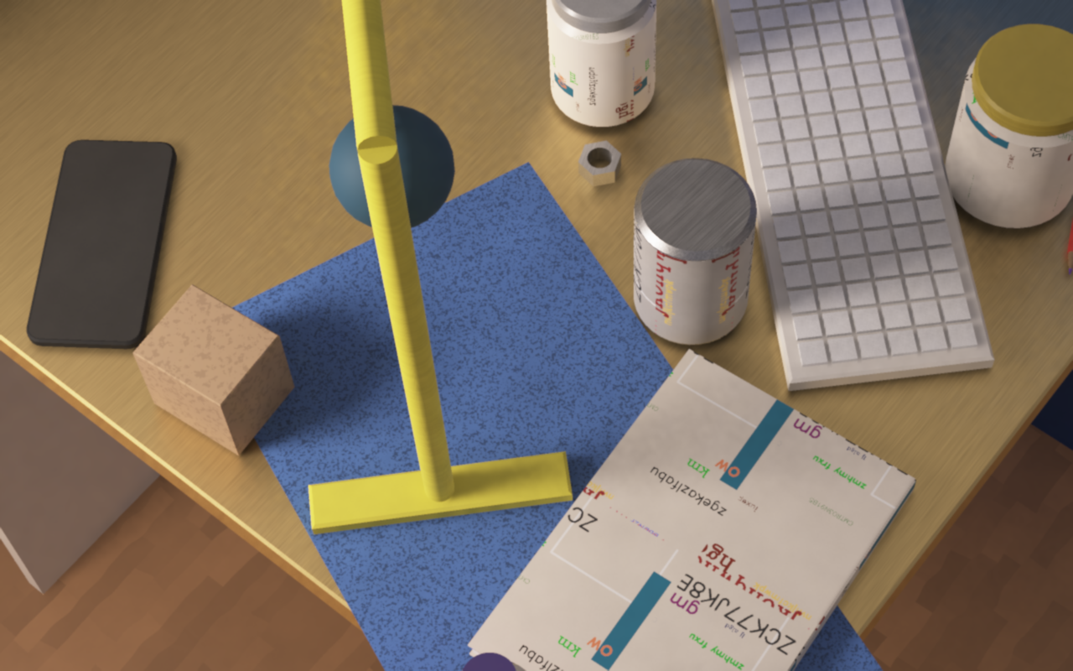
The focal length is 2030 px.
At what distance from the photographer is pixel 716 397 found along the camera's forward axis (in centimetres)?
126.5

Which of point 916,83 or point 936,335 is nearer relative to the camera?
point 936,335

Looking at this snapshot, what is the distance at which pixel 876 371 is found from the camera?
1.27 metres

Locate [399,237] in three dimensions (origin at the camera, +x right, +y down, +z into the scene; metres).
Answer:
(-0.066, -0.047, 0.983)

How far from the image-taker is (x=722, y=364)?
1295mm

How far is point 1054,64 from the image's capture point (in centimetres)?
125.9

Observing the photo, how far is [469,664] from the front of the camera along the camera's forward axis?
1068 mm

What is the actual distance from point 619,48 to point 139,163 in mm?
337

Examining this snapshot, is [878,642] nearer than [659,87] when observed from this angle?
No

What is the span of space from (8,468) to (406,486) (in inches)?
27.80

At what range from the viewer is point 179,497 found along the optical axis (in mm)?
2062

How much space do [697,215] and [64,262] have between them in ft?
1.40

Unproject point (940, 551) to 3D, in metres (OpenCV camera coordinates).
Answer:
(0.398, 0.213, 2.002)

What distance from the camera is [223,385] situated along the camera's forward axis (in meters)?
1.22

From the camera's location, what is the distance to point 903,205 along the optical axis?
52.35 inches

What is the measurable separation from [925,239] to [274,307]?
16.76 inches

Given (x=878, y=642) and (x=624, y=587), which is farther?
(x=878, y=642)
